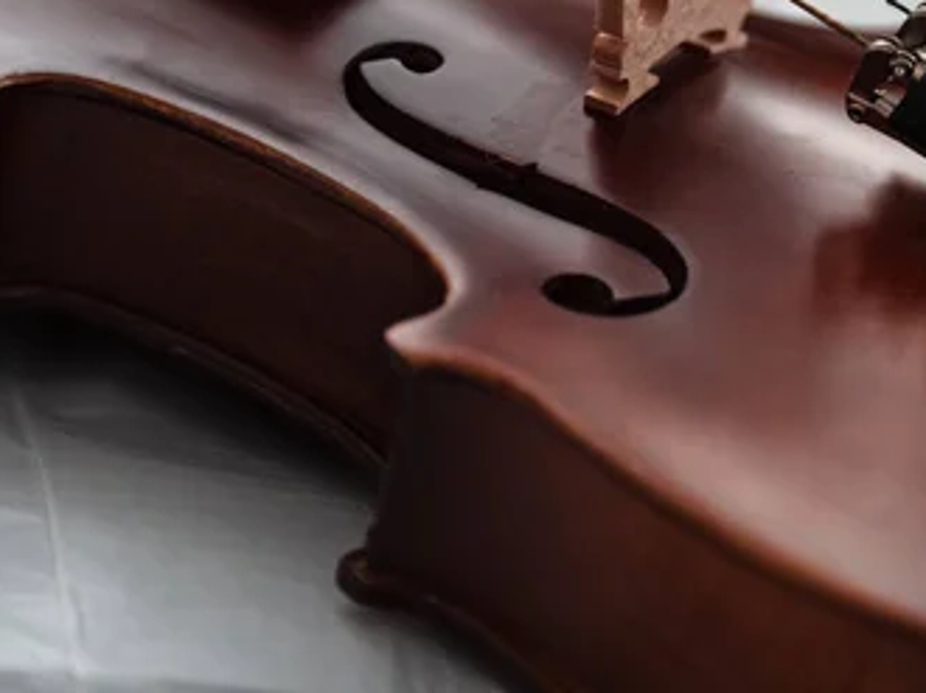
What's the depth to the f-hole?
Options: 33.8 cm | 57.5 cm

33.8 cm

